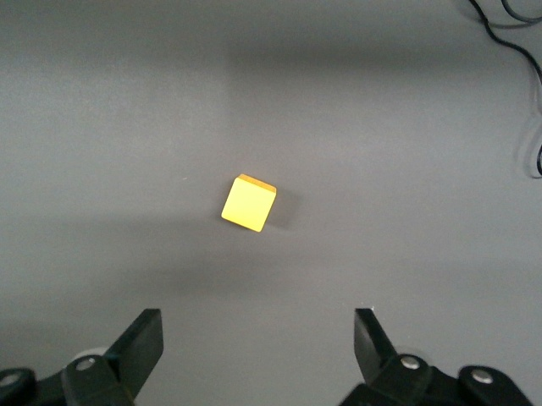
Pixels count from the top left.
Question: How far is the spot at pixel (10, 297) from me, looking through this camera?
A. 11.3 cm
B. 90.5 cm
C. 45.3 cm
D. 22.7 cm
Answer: C

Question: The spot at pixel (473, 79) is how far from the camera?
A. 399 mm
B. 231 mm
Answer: A

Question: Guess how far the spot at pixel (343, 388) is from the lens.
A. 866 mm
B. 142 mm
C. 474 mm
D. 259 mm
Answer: C

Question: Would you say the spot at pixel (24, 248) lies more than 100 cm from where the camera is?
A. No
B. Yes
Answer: A

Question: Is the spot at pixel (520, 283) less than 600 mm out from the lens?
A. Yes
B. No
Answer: A

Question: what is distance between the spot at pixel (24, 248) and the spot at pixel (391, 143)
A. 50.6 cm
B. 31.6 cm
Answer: A

